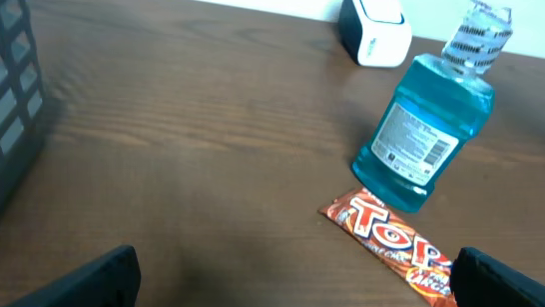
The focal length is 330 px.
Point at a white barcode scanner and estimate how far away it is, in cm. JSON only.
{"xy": [374, 28], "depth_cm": 46.5}
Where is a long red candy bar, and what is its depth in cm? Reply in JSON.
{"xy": [361, 214], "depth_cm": 28.2}
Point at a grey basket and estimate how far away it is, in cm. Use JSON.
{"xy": [6, 70], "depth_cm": 19.4}
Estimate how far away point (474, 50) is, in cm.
21.7
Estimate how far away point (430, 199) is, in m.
0.332
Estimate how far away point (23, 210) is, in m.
0.232
